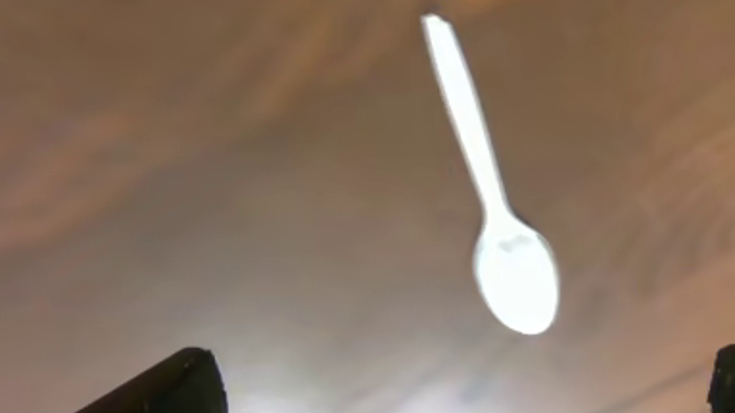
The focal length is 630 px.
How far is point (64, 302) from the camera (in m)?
0.295
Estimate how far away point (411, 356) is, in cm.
32.4
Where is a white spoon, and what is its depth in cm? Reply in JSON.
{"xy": [513, 258], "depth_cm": 32.8}
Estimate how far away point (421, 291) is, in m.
0.322
